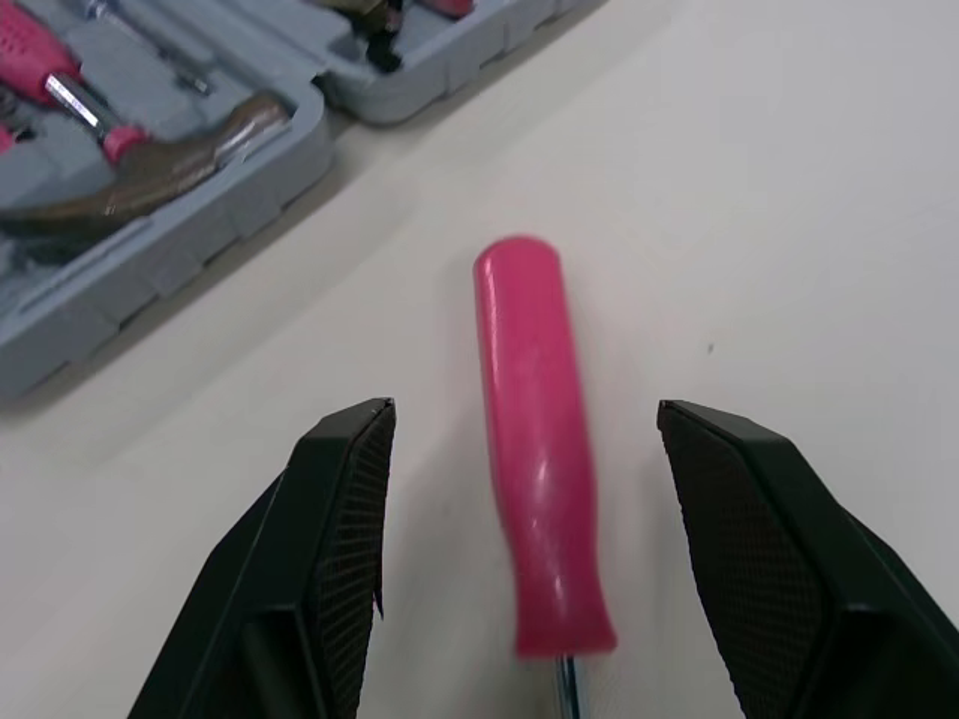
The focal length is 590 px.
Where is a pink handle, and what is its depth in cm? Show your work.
Location: (540, 448)
Opposite edges: (513, 237), (566, 657)
Apparent span = √((566 - 513)² + (657 - 237)²) = 423 px
Real span ≈ 8.7 cm
Distance = focal length × real span / apparent span = 590 × 8.7 / 423 = 12.1 cm
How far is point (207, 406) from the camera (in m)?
0.142
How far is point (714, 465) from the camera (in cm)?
8.3
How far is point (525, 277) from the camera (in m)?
0.132
